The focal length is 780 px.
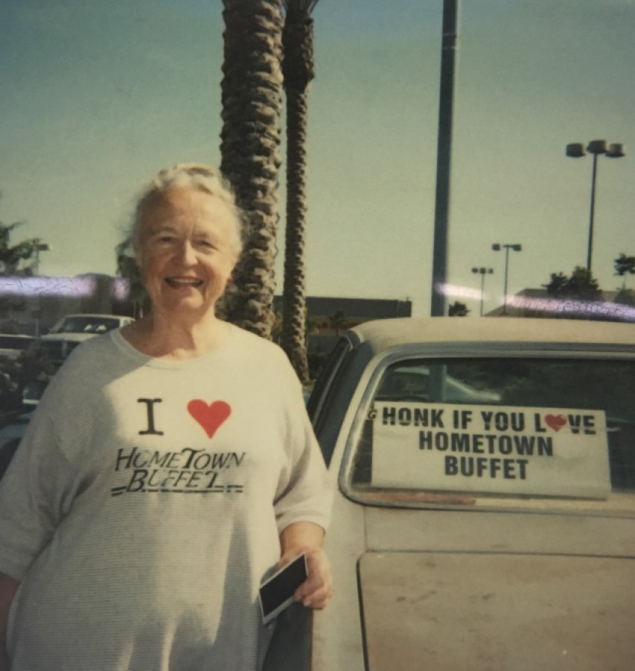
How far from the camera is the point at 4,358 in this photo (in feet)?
36.0

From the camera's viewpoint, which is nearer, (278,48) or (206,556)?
(206,556)

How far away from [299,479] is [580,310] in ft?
95.2

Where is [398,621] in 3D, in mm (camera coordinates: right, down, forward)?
(176, 618, 1681)

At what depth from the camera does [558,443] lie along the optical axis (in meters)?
2.49

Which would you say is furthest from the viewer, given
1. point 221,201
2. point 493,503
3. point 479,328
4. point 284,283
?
point 284,283

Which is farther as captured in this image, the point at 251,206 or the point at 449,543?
the point at 251,206

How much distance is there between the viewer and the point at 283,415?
1920 mm

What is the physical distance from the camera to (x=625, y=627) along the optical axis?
167cm

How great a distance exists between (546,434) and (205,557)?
1.26 metres

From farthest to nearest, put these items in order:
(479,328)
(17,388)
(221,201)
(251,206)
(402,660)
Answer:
(17,388) > (251,206) > (479,328) > (221,201) > (402,660)

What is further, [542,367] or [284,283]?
[284,283]

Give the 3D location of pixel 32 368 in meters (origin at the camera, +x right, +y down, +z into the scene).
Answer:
(-4.23, 0.49, 11.52)

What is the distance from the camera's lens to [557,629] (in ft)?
5.40

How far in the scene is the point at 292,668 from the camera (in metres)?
1.68

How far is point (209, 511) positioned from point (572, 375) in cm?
147

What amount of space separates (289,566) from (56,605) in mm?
526

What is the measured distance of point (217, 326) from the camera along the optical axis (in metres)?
2.00

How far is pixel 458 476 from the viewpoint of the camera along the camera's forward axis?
8.00ft

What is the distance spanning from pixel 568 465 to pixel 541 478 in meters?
0.11

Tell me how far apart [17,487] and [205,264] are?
69 centimetres

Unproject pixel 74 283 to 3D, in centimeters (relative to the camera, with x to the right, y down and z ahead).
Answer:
(-636, -136, 2034)

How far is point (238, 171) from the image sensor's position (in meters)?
6.31
